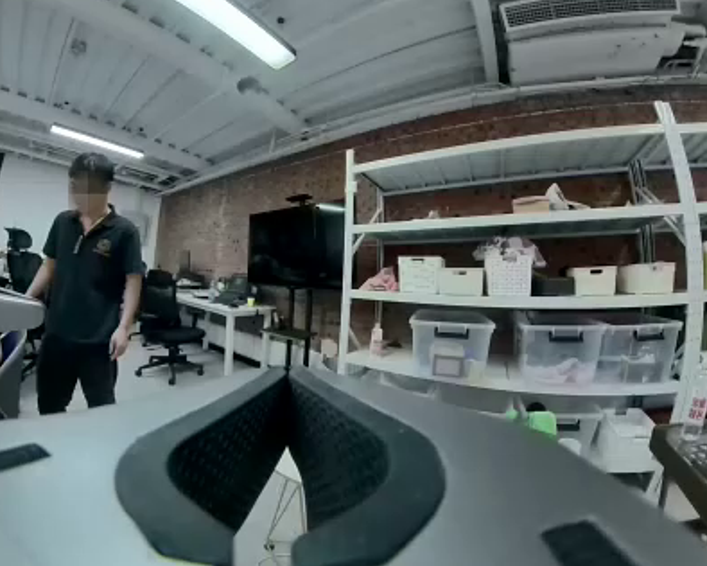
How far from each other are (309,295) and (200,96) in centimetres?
240.8

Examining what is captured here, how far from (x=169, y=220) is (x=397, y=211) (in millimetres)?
4556

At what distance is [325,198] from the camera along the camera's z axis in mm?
2726

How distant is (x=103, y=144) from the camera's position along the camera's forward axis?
2250mm

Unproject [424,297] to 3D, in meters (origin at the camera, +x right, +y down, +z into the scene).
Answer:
(0.405, 0.085, 1.598)

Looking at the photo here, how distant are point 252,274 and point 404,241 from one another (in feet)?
4.905

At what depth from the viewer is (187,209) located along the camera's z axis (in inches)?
162.88

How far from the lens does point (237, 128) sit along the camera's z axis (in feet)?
9.610

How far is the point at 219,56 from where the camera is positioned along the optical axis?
1.657 meters

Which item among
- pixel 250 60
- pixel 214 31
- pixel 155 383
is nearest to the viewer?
pixel 214 31

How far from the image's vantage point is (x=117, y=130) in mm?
2478

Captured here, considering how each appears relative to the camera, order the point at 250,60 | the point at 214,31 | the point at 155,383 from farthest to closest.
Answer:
the point at 155,383, the point at 250,60, the point at 214,31

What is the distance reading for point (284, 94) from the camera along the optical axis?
2317mm

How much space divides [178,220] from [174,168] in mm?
1017

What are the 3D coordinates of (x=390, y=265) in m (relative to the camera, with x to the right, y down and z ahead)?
(0.314, -0.148, 2.354)

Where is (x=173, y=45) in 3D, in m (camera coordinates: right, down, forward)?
(-1.315, -1.822, 1.317)

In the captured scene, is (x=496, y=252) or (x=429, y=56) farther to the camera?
(x=429, y=56)

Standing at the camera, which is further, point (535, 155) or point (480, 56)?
point (480, 56)

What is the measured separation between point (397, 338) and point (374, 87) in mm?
2334

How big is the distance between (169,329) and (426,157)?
2839 mm

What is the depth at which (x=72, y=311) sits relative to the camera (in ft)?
2.688

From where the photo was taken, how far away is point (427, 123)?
2.214 meters
